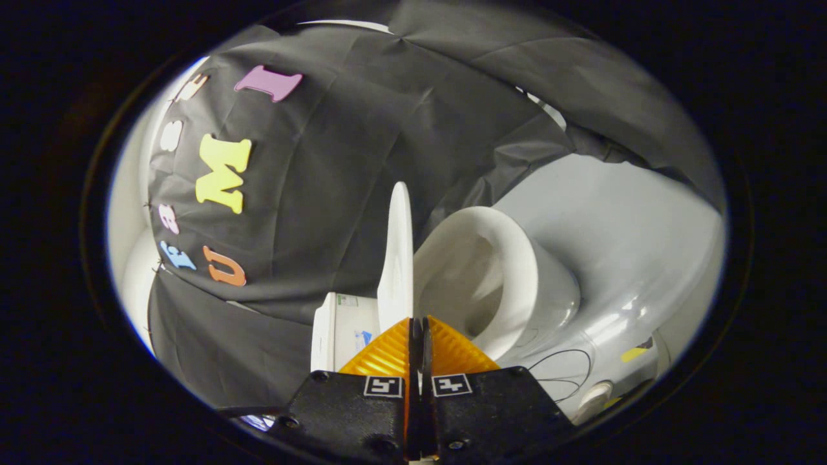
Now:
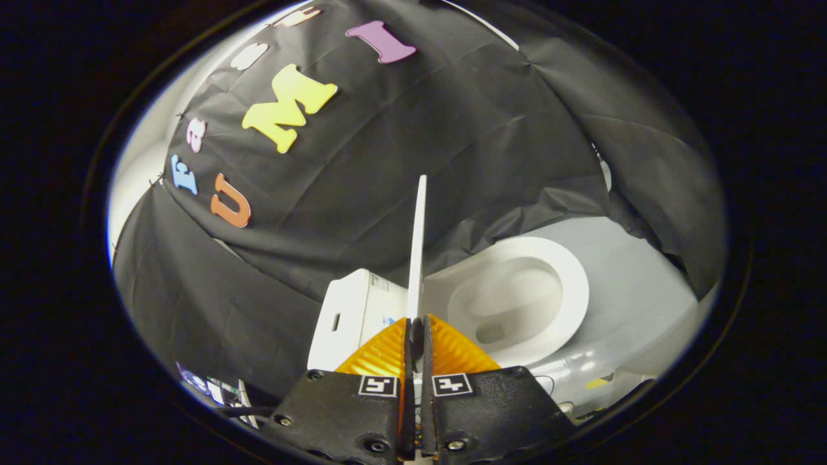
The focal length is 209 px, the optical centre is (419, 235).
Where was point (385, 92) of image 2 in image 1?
[292, 126]
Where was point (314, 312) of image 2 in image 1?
hidden
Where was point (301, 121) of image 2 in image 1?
[239, 181]
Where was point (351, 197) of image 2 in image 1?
[314, 229]
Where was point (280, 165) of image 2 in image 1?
[243, 223]
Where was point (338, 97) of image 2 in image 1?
[255, 148]
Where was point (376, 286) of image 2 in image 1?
[344, 305]
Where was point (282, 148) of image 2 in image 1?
[237, 209]
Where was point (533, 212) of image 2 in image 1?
[496, 177]
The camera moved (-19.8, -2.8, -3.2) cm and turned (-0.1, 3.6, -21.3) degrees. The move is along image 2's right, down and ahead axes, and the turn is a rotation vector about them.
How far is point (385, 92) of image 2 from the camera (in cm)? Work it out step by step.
Match in image 1: (292, 126)
Lens distortion: too large to triangulate
Depth ≈ 60.1 cm
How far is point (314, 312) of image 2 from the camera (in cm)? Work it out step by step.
Match in image 1: hidden, so can't triangulate
Depth ≈ 117.2 cm
